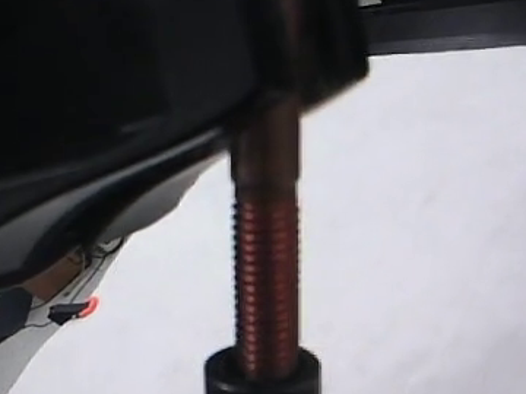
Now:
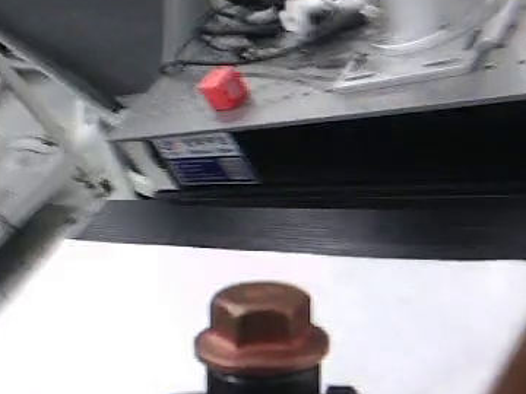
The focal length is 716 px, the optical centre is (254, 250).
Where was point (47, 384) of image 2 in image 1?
[362, 197]
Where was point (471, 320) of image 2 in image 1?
out of view
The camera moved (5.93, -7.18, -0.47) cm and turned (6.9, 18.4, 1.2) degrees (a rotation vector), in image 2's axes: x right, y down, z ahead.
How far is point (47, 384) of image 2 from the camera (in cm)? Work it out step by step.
Match in image 1: (362, 197)
Lens distortion: small
Without the rotation = (362, 197) rotated by (-6.9, -18.4, -1.2) degrees = (130, 284)
Parallax in y = 284 - 384 = -100 px
Pixels from centre = 284 - 250 = 34 px
Depth = (focal length * move down - pixels from centre * move ahead) / parallax = (716 * (-7.18) - 34 * (-0.47)) / (-100) = (-5140.88 - (-15.98)) / (-100) = -5124.9 / (-100) = 51.2 cm
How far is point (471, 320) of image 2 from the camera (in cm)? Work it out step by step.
Match in image 1: out of view, so can't triangulate
Depth: about 40.1 cm
